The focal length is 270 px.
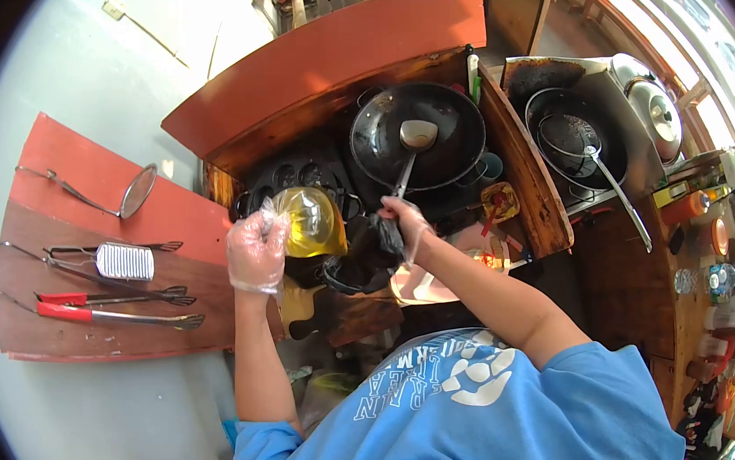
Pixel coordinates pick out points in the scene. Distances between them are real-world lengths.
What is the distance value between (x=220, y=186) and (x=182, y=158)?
0.17 m

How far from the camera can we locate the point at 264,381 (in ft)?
1.09

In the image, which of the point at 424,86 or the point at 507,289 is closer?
the point at 507,289

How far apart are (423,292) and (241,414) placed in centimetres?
54.2

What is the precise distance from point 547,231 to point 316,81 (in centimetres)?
67.1

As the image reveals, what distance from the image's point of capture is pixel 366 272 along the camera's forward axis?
1.615ft

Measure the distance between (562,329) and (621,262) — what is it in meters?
1.31

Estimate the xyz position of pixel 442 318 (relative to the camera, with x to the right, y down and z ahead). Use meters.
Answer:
(0.179, 0.209, 0.609)

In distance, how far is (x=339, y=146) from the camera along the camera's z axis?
0.73 m

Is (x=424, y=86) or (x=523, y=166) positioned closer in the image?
(x=523, y=166)

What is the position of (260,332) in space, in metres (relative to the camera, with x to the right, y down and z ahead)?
(-0.147, 0.137, 0.333)

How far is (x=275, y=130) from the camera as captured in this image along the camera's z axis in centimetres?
70.8

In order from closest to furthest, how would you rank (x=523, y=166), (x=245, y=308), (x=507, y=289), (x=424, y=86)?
(x=245, y=308) → (x=507, y=289) → (x=523, y=166) → (x=424, y=86)

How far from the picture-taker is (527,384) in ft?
0.67

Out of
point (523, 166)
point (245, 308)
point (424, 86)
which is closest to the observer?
point (245, 308)

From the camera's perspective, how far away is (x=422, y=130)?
67.3 centimetres

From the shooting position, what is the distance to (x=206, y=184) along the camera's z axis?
2.261ft

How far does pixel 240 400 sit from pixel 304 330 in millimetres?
476

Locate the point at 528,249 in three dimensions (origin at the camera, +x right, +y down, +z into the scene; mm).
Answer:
(444, 46, 661)

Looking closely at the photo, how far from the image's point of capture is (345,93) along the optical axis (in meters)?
0.67

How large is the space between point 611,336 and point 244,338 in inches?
78.54

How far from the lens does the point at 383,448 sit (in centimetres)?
19.5
